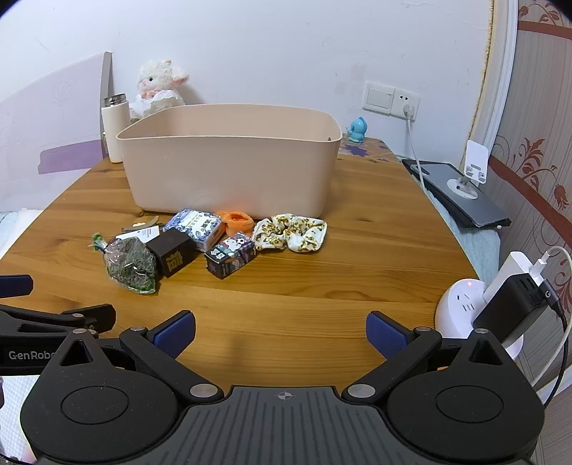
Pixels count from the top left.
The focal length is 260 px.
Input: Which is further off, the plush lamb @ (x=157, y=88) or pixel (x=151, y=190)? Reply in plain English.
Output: Measured from the camera, the farther of the plush lamb @ (x=157, y=88) and pixel (x=151, y=190) is the plush lamb @ (x=157, y=88).
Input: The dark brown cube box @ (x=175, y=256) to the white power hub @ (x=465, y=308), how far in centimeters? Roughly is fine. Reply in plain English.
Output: Measured point to point, the dark brown cube box @ (x=175, y=256) and the white power hub @ (x=465, y=308) are 30 cm apart.
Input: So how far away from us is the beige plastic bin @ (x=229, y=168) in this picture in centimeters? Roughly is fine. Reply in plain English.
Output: From the lens, the beige plastic bin @ (x=229, y=168) is about 28 cm away.
